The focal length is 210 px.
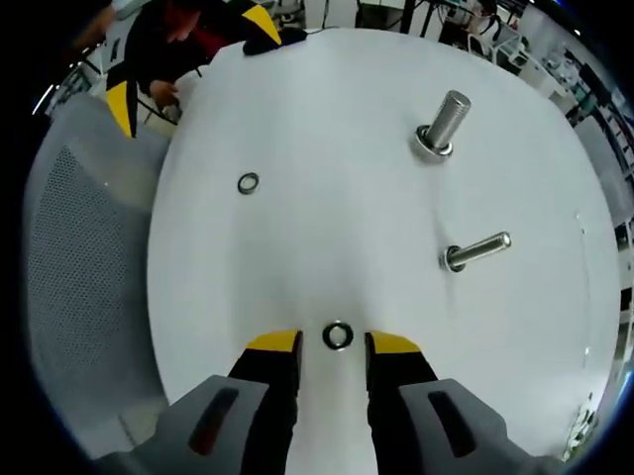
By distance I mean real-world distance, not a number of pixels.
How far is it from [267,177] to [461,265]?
15.8cm

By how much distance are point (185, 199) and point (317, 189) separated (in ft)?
0.381

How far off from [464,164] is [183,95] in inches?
14.88

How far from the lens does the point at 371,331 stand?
0.123 meters

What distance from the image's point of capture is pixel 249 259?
0.137m

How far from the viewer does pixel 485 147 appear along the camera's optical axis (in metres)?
0.164

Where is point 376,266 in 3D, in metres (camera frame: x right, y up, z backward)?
(0.034, -0.016, -0.134)

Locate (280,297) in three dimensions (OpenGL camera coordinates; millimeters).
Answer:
(-28, -36, -130)

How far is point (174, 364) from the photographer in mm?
116

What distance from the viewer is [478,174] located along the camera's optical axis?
0.153m

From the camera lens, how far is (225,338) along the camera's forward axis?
0.123 m

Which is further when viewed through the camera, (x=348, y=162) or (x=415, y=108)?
(x=415, y=108)

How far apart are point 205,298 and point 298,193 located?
0.103 metres

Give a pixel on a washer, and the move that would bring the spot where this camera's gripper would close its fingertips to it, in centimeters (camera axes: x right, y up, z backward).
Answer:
(339, 335), offset (0.5, 0.3, 0.3)

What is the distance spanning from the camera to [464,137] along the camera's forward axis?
6.55 inches

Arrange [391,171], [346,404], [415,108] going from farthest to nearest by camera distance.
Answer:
[415,108], [391,171], [346,404]

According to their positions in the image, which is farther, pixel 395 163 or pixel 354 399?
pixel 395 163

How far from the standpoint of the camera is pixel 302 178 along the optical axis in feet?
0.501
